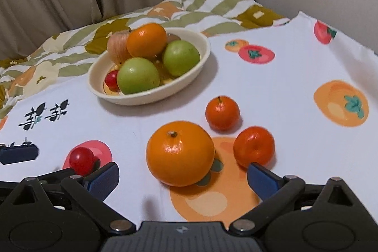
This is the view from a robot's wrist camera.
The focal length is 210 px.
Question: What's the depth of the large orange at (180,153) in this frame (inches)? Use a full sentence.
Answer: The large orange at (180,153) has a depth from the camera of 6.6 inches.

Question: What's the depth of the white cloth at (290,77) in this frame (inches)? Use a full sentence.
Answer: The white cloth at (290,77) has a depth from the camera of 10.6 inches.

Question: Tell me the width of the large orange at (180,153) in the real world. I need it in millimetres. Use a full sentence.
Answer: The real-world width of the large orange at (180,153) is close to 61 millimetres.

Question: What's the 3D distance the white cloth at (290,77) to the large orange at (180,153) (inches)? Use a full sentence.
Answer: The Euclidean distance from the white cloth at (290,77) to the large orange at (180,153) measures 8.1 inches.

